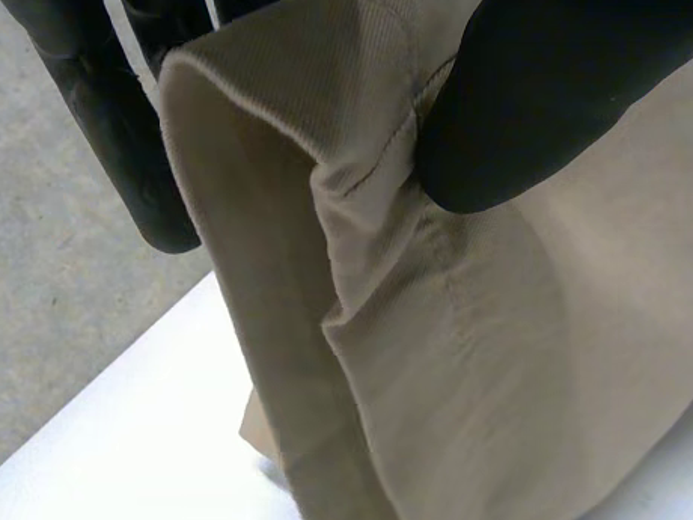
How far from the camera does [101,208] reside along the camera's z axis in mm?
683

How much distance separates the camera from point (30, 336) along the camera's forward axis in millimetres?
661

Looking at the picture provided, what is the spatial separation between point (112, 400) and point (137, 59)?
0.39 metres

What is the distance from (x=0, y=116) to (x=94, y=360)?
295mm

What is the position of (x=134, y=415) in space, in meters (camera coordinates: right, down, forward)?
(-0.213, 0.156, 0.592)

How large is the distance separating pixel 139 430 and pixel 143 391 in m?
0.06

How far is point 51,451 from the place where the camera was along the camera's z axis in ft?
2.03

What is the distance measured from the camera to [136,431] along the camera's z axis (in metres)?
0.57

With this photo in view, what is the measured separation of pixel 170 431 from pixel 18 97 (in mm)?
397

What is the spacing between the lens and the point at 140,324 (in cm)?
72.1

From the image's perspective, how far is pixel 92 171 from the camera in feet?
2.21

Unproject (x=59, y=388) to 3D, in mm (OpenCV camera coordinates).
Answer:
(-335, 149, 682)

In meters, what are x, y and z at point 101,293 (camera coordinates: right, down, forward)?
(-0.291, 0.039, 0.694)

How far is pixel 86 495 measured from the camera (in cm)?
52.9

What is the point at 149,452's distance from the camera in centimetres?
53.6

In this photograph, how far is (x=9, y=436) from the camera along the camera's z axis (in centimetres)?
66.1
